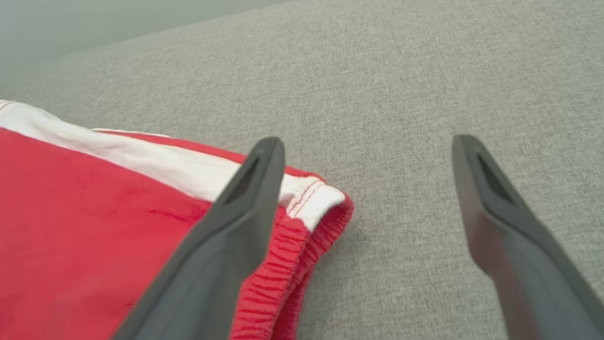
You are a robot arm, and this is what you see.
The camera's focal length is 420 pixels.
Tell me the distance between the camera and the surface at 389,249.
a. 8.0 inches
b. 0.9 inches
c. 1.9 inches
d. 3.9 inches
a.
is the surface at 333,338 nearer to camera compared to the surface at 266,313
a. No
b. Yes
a.
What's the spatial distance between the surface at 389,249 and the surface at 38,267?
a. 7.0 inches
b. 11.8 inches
a.
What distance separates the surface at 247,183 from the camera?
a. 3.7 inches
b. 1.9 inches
a.
